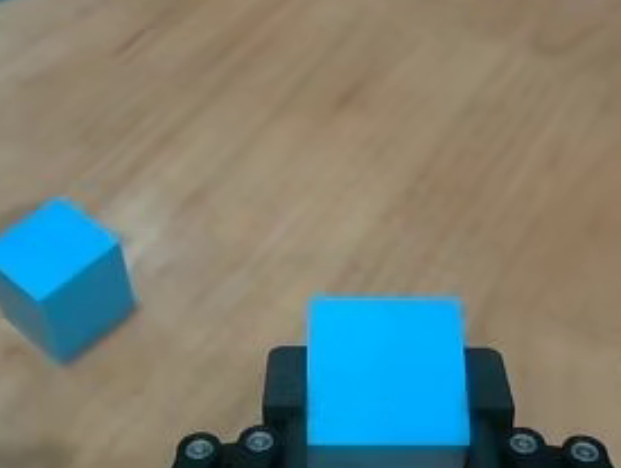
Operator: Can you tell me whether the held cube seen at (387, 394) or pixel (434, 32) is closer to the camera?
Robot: The held cube seen at (387, 394).
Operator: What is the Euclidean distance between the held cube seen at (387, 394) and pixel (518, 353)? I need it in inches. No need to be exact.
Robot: 5 in.
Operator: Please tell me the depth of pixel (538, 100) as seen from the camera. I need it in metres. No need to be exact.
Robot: 0.35 m.
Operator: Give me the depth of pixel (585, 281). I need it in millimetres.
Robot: 290 mm.
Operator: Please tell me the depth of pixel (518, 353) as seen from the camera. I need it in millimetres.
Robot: 272 mm.
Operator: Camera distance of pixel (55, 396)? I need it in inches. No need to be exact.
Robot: 10 in.
